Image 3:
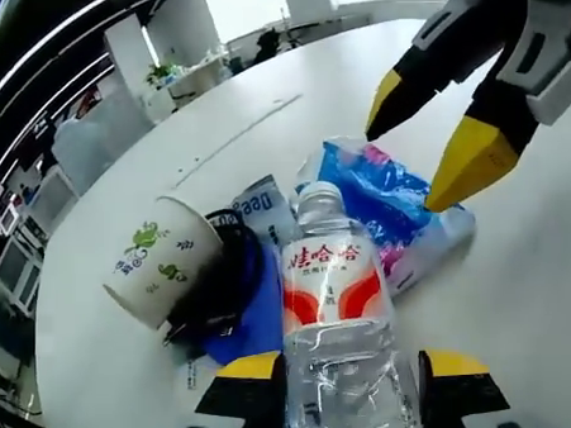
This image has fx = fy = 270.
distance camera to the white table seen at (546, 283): 0.111 meters
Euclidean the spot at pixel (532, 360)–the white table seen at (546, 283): 0.059 meters
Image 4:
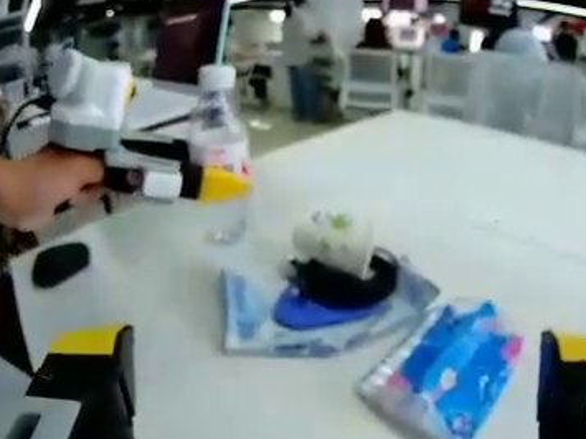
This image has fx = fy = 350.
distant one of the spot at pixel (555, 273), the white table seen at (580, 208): The white table seen at (580, 208)
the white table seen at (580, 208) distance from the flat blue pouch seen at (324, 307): 0.512 meters
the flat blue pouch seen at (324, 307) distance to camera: 0.349 meters
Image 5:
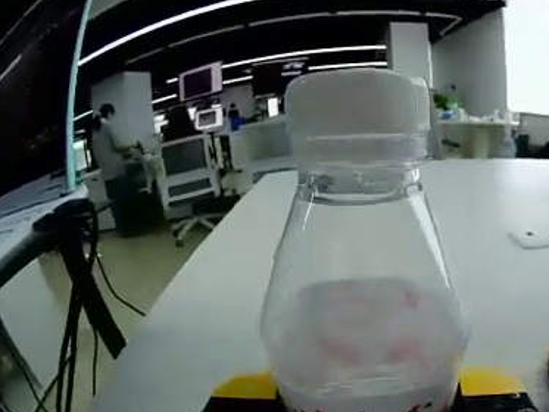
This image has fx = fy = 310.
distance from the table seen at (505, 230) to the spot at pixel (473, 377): 0.365 meters
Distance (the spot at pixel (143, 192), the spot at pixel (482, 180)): 3.252 meters
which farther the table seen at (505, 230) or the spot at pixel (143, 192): The spot at pixel (143, 192)
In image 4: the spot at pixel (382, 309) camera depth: 0.340 meters
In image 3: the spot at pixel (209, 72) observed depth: 3.273 meters
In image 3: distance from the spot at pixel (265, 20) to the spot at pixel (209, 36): 1.410 meters
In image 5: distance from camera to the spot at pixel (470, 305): 0.222 meters
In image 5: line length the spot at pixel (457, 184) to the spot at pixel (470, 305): 0.425 meters
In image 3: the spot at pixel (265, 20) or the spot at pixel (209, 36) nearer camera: The spot at pixel (265, 20)
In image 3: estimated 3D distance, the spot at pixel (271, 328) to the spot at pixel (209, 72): 3.878 meters
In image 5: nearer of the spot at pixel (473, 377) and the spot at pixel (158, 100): The spot at pixel (473, 377)
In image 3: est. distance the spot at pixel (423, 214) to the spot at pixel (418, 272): 0.039 meters
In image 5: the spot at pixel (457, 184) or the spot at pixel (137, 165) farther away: The spot at pixel (137, 165)
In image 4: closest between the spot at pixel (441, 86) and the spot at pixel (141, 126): The spot at pixel (141, 126)
